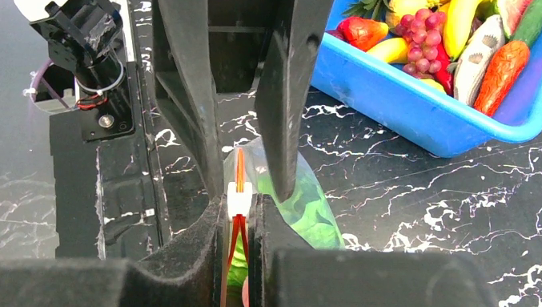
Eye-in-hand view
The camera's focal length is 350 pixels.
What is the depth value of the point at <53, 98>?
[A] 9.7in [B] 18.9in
B

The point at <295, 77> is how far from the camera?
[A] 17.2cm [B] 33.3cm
A

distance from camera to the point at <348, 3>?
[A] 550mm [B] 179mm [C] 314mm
A

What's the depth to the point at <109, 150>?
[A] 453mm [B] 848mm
A

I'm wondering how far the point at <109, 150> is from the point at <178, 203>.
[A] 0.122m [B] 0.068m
A

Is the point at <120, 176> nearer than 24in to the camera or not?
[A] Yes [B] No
A

